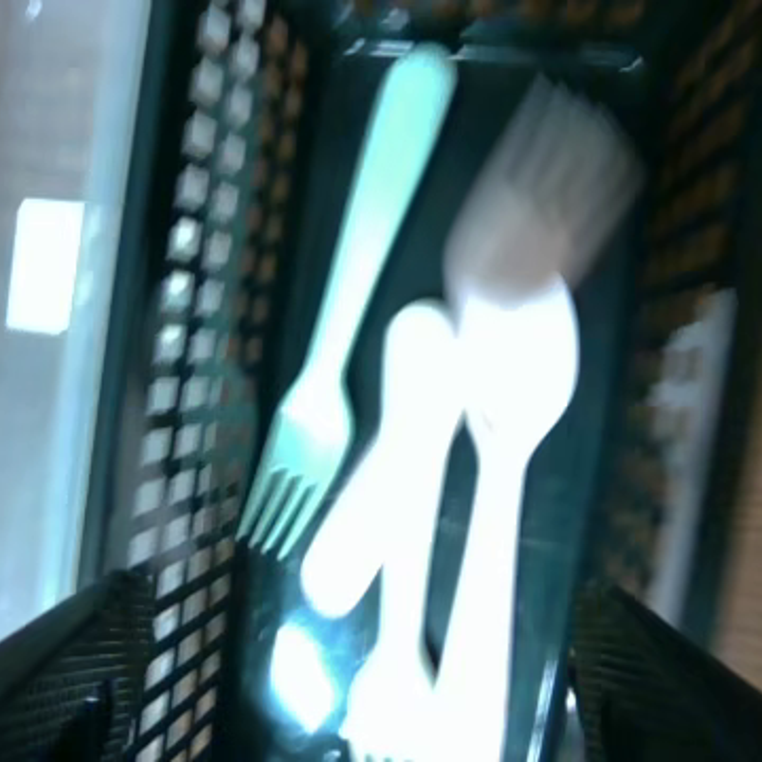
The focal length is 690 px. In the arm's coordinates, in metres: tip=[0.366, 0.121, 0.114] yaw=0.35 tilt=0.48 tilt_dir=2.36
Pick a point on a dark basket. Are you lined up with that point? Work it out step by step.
Dark basket: at (695, 64)
Going straight down, the gripper lands at: (440, 498)
Gap right in the image ≈ 0.064 m
Gap up in the image ≈ 0.114 m
Image right, in the arm's axes = (cos(yaw), sin(yaw)) = (cos(0.35), sin(0.35)) = (0.939, 0.343)
Image up, in the arm's axes = (-sin(yaw), cos(yaw)) = (-0.343, 0.939)
Move = gap right × image right + gap up × image up = 0.064 × (0.939, 0.343) + 0.114 × (-0.343, 0.939) = (0.021, 0.129) m
Target = tip + move = (0.366, 0.121) + (0.021, 0.129) = (0.387, 0.250) m
Length of the move = √(0.021² + 0.129²) = 0.131 m
Lined up (within 0.02 m)? 0.131 ≥ 0.02, so no
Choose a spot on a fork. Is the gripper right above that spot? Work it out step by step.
Fork: at (314, 422)
Going straight down, the gripper lands at: (440, 498)
Gap right in the image ≈ -0.039 m
Gap up in the image ≈ 0.022 m
Image right, in the arm's axes = (cos(yaw), sin(yaw)) = (cos(0.35), sin(0.35)) = (0.939, 0.343)
Image up, in the arm's axes = (-sin(yaw), cos(yaw)) = (-0.343, 0.939)
Move = gap right × image right + gap up × image up = -0.039 × (0.939, 0.343) + 0.022 × (-0.343, 0.939) = (-0.044, 0.007) m
Target = tip + move = (0.366, 0.121) + (-0.044, 0.007) = (0.322, 0.128) m
Length of the move = √((-0.044)² + 0.007²) = 0.045 m
Lined up (within 0.02 m)? 0.045 ≥ 0.02, so no
